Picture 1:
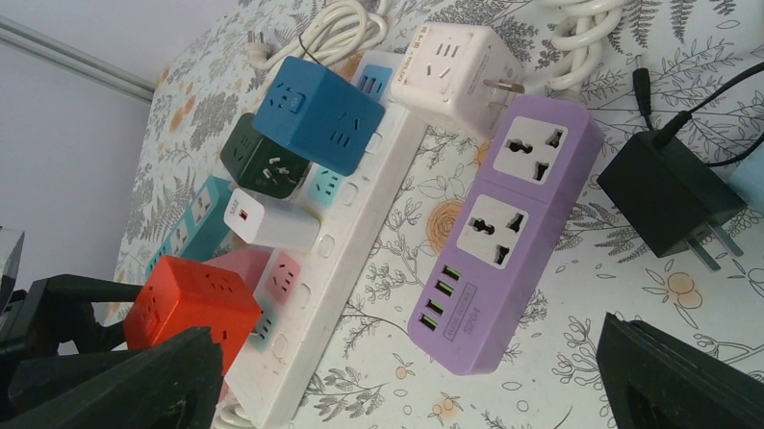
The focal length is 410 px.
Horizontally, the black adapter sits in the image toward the right.
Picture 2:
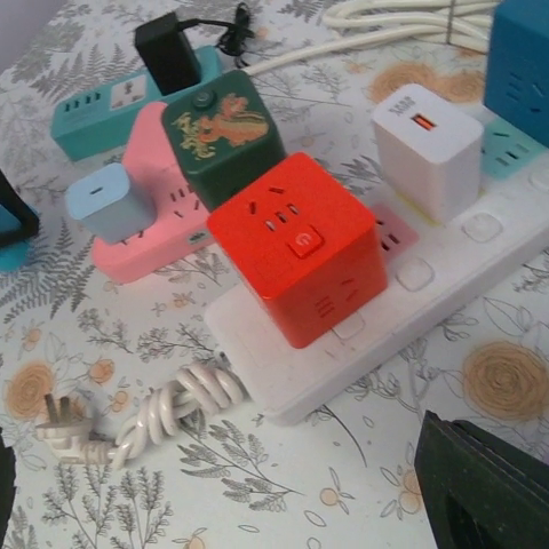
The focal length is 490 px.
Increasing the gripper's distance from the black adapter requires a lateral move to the right.
